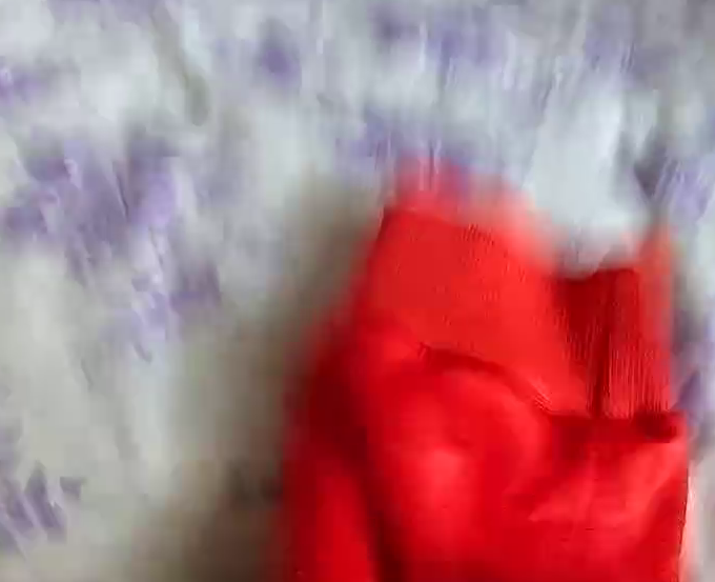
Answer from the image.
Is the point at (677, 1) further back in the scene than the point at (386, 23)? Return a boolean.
True
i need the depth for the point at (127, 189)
Approximately 175 millimeters.
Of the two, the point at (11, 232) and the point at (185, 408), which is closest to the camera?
The point at (185, 408), by the look of it.
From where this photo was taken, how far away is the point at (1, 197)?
The depth is 171 millimeters.
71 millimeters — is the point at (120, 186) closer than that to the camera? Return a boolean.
False
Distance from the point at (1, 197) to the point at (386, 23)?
It's about 168 millimeters.
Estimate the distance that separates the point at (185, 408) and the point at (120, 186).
That's roughly 78 millimeters.
